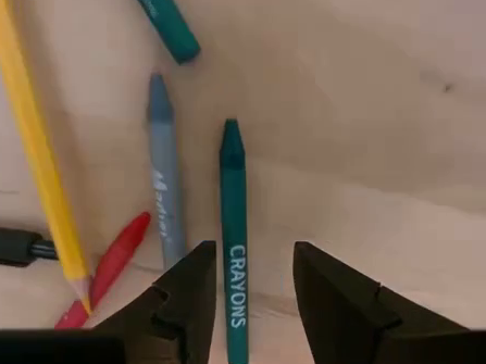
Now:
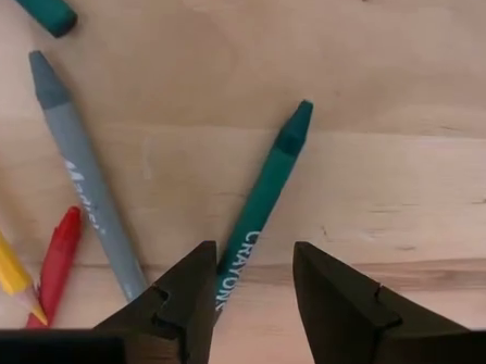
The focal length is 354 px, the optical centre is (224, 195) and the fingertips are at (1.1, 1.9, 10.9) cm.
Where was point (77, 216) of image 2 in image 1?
[146, 221]
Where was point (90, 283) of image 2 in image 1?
[139, 283]
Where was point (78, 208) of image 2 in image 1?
[150, 214]
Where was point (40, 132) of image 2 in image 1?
[138, 139]
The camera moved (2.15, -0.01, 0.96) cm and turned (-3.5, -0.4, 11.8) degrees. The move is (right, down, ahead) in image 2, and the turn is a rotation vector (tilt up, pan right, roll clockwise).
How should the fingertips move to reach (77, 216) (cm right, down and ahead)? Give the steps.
In image 1: (146, 221)
Lens distortion: small
With the camera's turn undone = (146, 221) rotated by (3.5, 0.4, -11.8) degrees = (154, 215)
Shift in x = 154 - 77 = 77 px
Pixels from centre = 154 - 224 = -70 px
Depth = (focal length × move right - pixels from centre × move ahead) / shift = (354 × 2.15 - (-70) × 0.96) / 77 = (761.1 - (-67.2)) / 77 = 828.3 / 77 = 10.8 cm
Right of the camera = (x - centre x) × depth / focal length = (77 - 224) × 10.8 / 354 = -4.5 cm
Down from the camera = (y - centre y) × depth / focal length = (216 - 195) × 10.8 / 354 = 0.6 cm
From the fingertips = (right, down, depth) - fingertips = (-4.5, 0.6, 10.8) - (1.1, 1.9, 10.9) = (-5.6, -1.3, -0.1) cm
Between the fingers? no
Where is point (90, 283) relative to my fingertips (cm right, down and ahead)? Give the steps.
In image 1: (139, 283)
Lens distortion: small
With the camera's turn undone = (139, 283) rotated by (3.5, 0.4, -11.8) degrees = (160, 275)
Shift in x = 160 - 90 = 70 px
Pixels from centre = 160 - 224 = -64 px
Depth = (focal length × move right - pixels from centre × move ahead) / shift = (354 × 2.15 - (-64) × 0.96) / 70 = (761.1 - (-61.44)) / 70 = 822.54 / 70 = 11.8 cm
Right of the camera = (x - centre x) × depth / focal length = (90 - 224) × 11.8 / 354 = -4.5 cm
Down from the camera = (y - centre y) × depth / focal length = (283 - 195) × 11.8 / 354 = 2.9 cm
From the fingertips = (right, down, depth) - fingertips = (-4.5, 2.9, 11.8) - (1.1, 1.9, 10.9) = (-5.6, 1.0, 0.9) cm
Between the fingers? no
